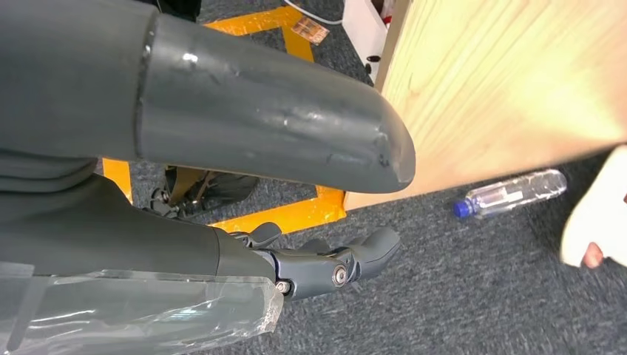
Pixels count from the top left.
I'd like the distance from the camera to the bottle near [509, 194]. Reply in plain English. Relative to the camera, the bottle near [509, 194] sits at a depth of 60.7 centimetres.
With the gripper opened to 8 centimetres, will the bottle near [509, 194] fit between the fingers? yes
